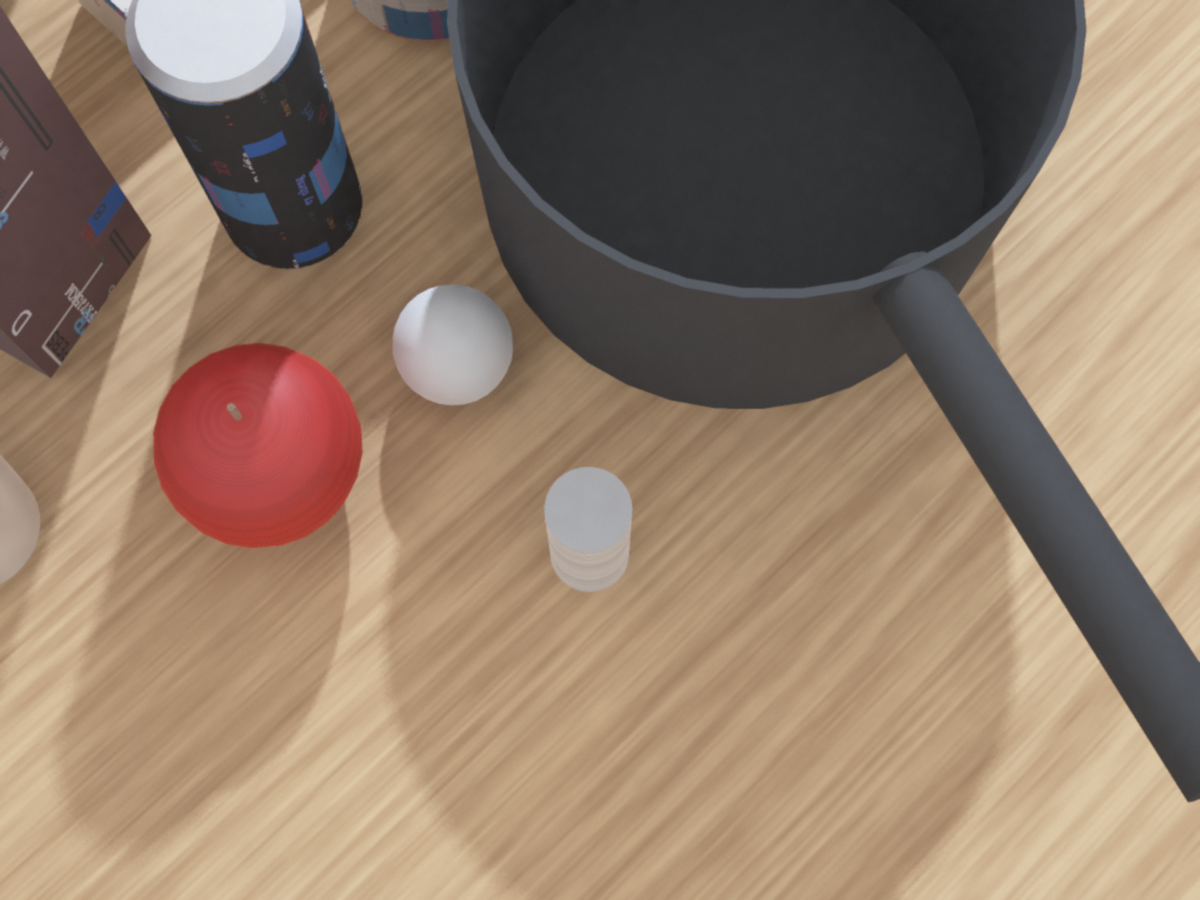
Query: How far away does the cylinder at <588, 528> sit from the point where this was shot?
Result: It's about 49.7 cm away.
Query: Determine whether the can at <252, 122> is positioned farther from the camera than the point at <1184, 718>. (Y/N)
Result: Y
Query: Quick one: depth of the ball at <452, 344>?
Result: 53.8 cm.
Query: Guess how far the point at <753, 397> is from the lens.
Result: The camera is 56.1 cm from the point at <753, 397>.
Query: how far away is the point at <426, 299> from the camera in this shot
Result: Depth: 54.6 cm.
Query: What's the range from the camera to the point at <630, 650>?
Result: Looks like 55.0 cm.
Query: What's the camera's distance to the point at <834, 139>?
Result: Approximately 60.2 cm.
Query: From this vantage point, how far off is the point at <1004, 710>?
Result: About 54.4 cm.
